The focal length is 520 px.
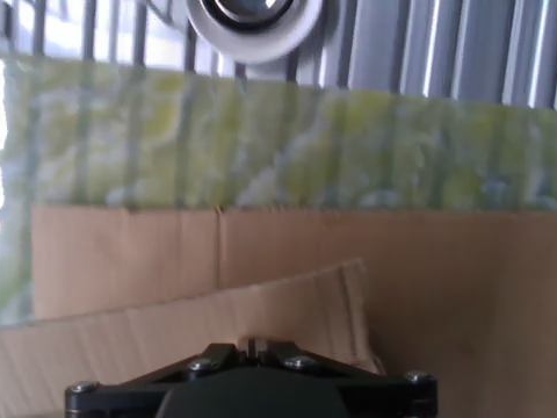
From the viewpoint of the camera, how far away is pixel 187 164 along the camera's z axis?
1.292ft

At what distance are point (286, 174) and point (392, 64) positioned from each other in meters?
0.113

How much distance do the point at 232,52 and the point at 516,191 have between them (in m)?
0.231

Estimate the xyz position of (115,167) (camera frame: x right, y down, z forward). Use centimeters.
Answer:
(-12.4, -3.1, 39.6)

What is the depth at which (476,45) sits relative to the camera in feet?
1.274

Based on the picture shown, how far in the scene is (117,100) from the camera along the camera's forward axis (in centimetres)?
39.5

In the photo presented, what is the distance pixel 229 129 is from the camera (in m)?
0.393

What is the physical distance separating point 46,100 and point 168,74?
0.096 metres

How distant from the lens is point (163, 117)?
394 mm

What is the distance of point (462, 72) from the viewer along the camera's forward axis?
38.9 centimetres

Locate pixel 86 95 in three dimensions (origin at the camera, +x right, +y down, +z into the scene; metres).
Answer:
(-0.147, -0.086, 0.396)

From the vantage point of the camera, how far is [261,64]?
0.391m

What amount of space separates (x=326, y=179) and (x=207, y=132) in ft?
0.317

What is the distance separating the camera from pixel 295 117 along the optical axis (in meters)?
0.392

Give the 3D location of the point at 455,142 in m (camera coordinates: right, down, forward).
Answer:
(0.129, -0.049, 0.389)

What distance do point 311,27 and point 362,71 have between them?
0.050 metres

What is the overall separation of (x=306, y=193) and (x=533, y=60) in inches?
7.45

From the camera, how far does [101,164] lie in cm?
39.6
